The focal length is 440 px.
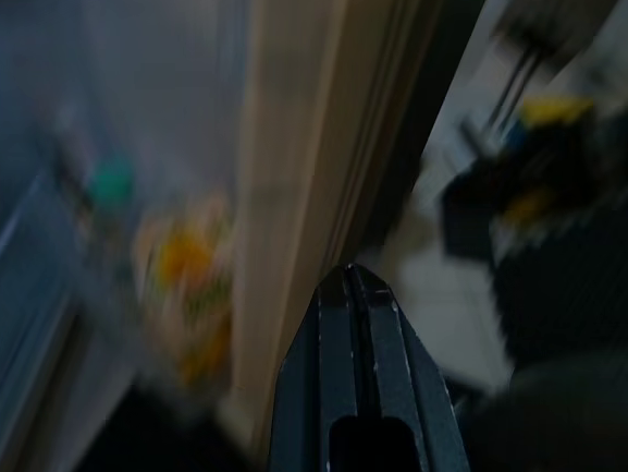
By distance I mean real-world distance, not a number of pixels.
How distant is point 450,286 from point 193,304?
27.36 inches

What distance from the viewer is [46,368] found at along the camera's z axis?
666 mm

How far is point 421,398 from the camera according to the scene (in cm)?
6.8

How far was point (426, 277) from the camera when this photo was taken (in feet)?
3.087

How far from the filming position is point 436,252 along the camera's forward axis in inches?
38.79

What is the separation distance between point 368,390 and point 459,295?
2.997 ft

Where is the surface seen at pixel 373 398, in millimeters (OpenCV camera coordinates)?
(10, 26, 69)

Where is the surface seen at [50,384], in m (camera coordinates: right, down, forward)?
(-0.410, 0.231, 0.671)

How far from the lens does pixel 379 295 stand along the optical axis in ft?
0.277

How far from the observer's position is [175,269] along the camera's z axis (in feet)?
1.150

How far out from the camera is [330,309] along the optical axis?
8.4cm

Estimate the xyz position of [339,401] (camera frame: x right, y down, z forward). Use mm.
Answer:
(4, 26, 69)

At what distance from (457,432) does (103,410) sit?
732 millimetres

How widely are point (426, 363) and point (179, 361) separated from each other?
39.5 centimetres

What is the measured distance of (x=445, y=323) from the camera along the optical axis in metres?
0.885

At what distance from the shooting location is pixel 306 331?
3.28 inches

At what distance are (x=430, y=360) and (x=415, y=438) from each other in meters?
0.014
